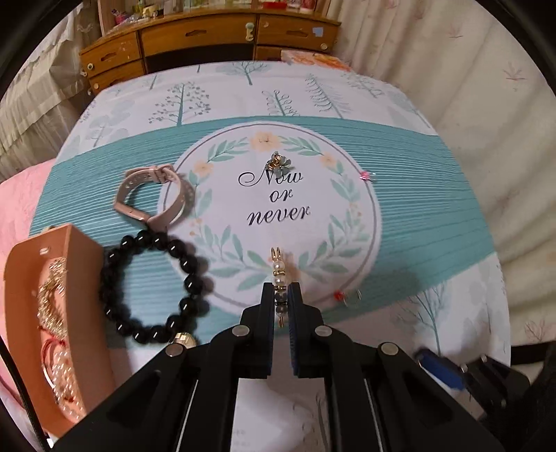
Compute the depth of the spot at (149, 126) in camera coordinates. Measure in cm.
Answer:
20.4 centimeters
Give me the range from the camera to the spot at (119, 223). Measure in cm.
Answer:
15.3 centimeters
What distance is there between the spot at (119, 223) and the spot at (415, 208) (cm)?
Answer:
29.8 centimeters
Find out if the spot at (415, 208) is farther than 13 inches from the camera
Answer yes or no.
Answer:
No
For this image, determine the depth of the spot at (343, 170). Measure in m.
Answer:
0.205 meters
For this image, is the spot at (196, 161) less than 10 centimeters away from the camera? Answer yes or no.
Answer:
No
